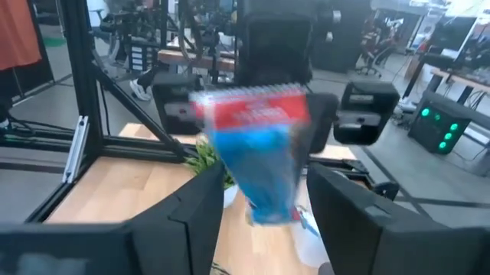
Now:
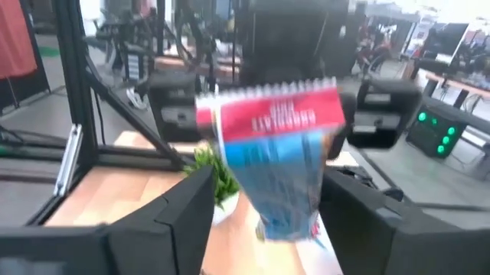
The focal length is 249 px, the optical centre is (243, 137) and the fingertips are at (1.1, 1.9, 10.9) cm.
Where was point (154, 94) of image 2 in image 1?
[158, 91]
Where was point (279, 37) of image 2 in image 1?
[272, 43]
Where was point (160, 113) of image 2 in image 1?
[163, 108]
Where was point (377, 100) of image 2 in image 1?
[360, 100]
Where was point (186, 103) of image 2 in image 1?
[187, 99]
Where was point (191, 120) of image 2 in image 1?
[191, 114]
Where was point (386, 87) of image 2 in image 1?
[368, 89]
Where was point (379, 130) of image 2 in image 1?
[364, 127]
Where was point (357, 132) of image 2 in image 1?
[344, 129]
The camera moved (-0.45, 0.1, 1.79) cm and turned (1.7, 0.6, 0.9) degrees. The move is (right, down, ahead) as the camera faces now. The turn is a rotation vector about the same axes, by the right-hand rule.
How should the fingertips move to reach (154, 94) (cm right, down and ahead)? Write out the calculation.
In image 1: (158, 91)
Lens distortion: small
With the camera's turn undone = (158, 91) rotated by (-1.7, -0.6, -0.9) degrees = (155, 100)
Disparity in y = 100 - 94 = 6 px, too small to triangulate
Depth by eye ≈ 17.1 cm
Right of the camera = (x - centre x) × depth / focal length = (154 - 243) × 17.1 / 249 = -6.1 cm
Down from the camera = (y - centre y) × depth / focal length = (94 - 137) × 17.1 / 249 = -3.0 cm
From the fingertips = (right, down, depth) - fingertips = (-6.1, -3.0, 17.1) - (1.1, 1.9, 10.9) = (-7.2, -4.9, 6.2) cm
Between the fingers? no
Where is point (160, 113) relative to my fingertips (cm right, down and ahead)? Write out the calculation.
In image 1: (163, 108)
Lens distortion: small
With the camera's turn undone = (163, 108) rotated by (-1.7, -0.6, -0.9) degrees = (160, 117)
Disparity in y = 117 - 113 = 4 px, too small to triangulate
Depth by eye ≈ 18.0 cm
Right of the camera = (x - centre x) × depth / focal length = (160 - 243) × 18.0 / 249 = -6.0 cm
Down from the camera = (y - centre y) × depth / focal length = (113 - 137) × 18.0 / 249 = -1.7 cm
From the fingertips = (right, down, depth) - fingertips = (-6.0, -1.7, 18.0) - (1.1, 1.9, 10.9) = (-7.1, -3.6, 7.1) cm
Between the fingers? no
